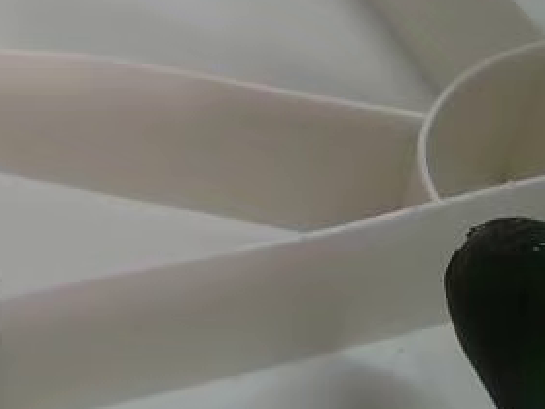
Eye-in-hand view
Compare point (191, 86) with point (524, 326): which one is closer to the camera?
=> point (524, 326)
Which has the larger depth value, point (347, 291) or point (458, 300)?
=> point (347, 291)
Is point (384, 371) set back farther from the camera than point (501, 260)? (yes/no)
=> Yes.
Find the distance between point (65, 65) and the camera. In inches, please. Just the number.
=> 5.6
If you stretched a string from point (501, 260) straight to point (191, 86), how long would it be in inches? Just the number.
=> 2.7
